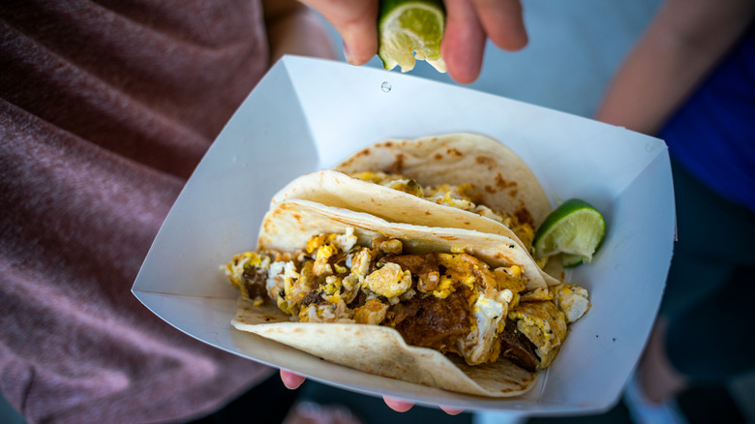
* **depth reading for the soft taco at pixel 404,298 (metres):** 0.211
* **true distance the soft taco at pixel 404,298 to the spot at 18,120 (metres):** 0.169
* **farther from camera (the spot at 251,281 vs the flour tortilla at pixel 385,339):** spot at 251,281
